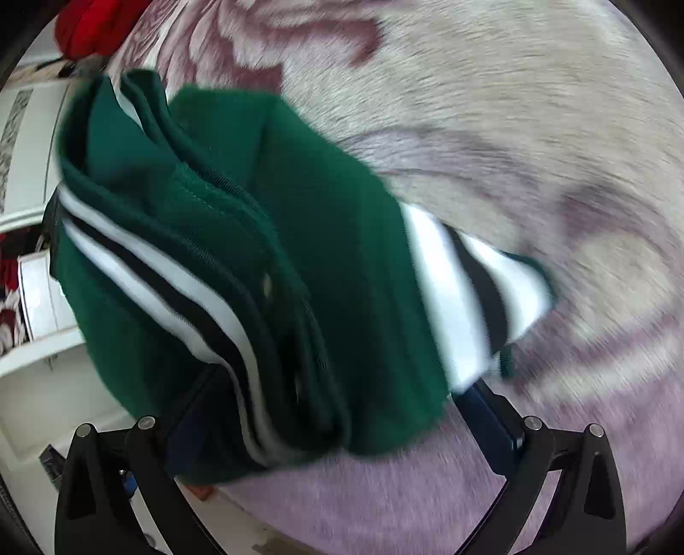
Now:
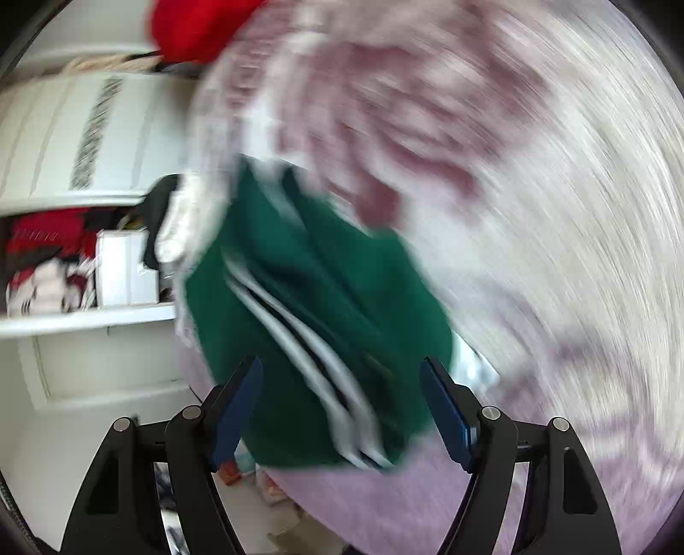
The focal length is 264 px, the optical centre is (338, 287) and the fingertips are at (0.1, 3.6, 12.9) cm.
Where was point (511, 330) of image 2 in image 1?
[480, 191]
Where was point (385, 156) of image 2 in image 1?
[267, 44]
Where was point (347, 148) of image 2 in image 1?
[221, 57]
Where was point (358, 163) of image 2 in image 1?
[233, 64]
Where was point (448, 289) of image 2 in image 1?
[366, 154]
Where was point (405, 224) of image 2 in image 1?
[294, 97]
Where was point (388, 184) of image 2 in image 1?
[270, 68]
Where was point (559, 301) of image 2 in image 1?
[538, 140]
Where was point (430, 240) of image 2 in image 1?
[328, 104]
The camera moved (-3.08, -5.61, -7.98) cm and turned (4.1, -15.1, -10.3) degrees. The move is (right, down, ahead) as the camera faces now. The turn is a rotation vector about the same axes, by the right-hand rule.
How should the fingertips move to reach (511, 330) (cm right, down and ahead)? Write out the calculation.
Same point in image 1: (480, 191)
Lens distortion: too large to triangulate
Depth ≈ 16.8 cm
Right of the camera ≈ 13.1 cm
Down from the camera ≈ 3.2 cm
From the fingertips = (right, down, depth) - fingertips = (13.1, 3.2, 16.8) - (0.1, 3.6, 12.9) = (13.0, -0.4, 3.9) cm
Would closing now pinch that exact spot? no
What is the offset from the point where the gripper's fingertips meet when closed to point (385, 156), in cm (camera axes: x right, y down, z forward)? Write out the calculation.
Same point in image 1: (267, 44)
Lens distortion: too large to triangulate
Depth ≈ 23.2 cm
Right of the camera ≈ 4.5 cm
Down from the camera ≈ -12.9 cm
From the fingertips = (right, down, depth) - fingertips = (4.5, -12.9, 23.2) - (0.1, 3.6, 12.9) = (4.4, -16.5, 10.3) cm
Would closing now pinch that exact spot? no
